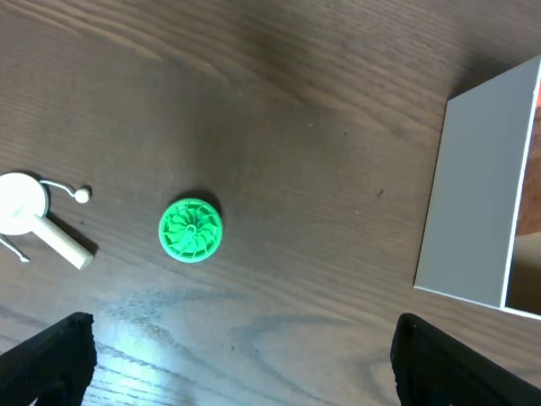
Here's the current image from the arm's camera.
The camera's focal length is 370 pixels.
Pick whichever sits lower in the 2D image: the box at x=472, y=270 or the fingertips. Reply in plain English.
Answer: The fingertips are lower in the 2D image.
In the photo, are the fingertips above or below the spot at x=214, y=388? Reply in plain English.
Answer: In the photo, the fingertips are above the spot at x=214, y=388.
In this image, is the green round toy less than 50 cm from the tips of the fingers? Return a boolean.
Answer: True
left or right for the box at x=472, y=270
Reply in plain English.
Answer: My answer: right.
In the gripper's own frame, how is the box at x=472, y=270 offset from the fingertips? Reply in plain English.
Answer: Move 17.8 cm to the right, 9.4 cm down and 15.4 cm forward.
